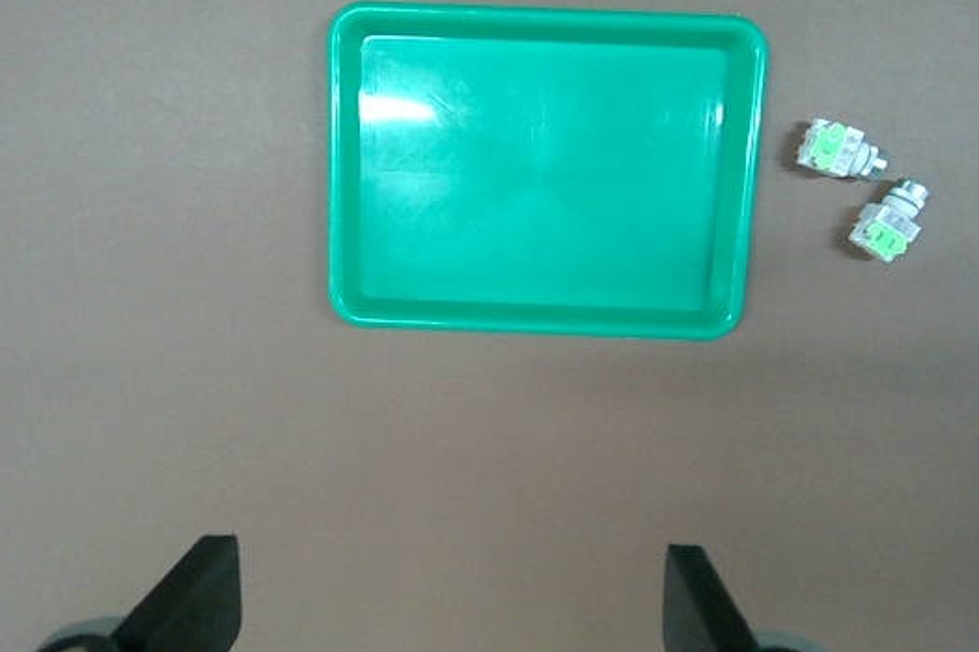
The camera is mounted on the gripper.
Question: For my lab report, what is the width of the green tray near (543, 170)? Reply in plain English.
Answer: Width-wise, the green tray near (543, 170) comes in at 335 mm.

